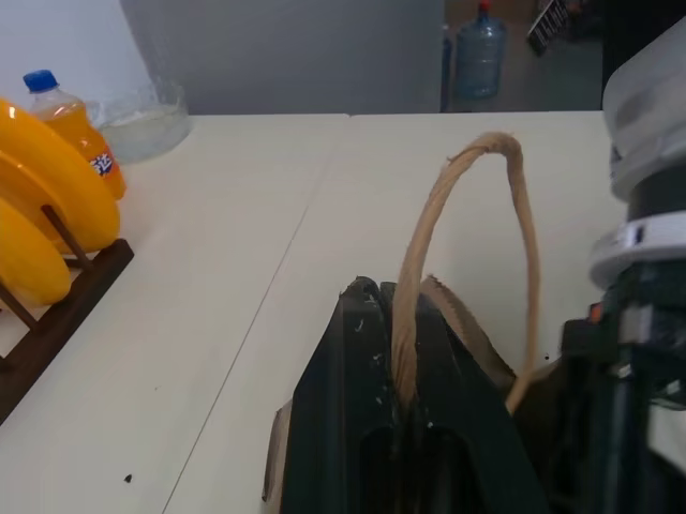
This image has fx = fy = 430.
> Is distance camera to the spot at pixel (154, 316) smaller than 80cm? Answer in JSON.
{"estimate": true}
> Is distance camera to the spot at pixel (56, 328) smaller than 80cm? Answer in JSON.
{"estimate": true}
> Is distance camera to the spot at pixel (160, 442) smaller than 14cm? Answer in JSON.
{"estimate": false}
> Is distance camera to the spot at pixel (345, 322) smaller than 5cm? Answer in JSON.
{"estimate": false}
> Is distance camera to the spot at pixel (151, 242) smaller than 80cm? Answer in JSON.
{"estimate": true}
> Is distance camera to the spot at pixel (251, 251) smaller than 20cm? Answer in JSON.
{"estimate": false}
